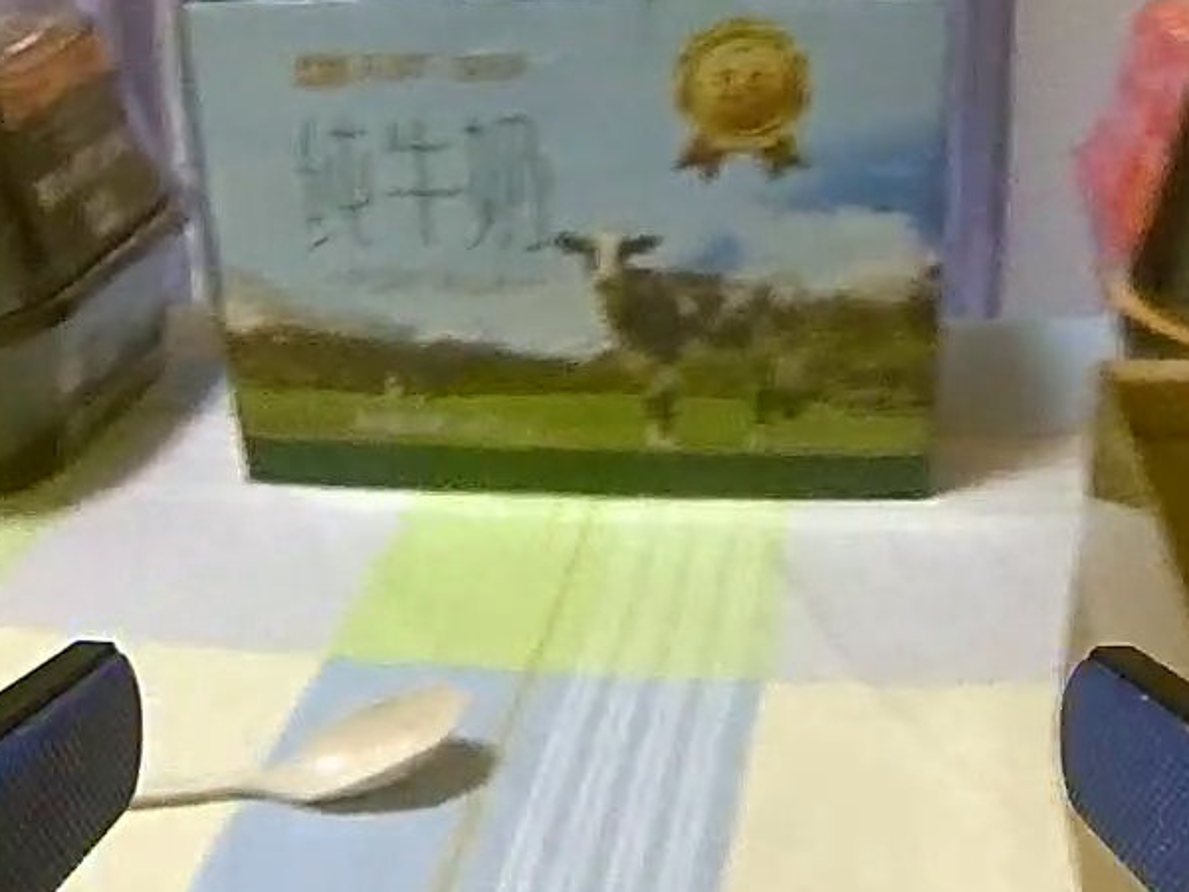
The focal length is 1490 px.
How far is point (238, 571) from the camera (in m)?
0.53
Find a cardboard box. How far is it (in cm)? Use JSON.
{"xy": [557, 199], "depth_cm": 52.5}
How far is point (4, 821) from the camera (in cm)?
9.9
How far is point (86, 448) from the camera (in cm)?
61.6
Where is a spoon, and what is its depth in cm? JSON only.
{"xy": [391, 736], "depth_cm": 42.1}
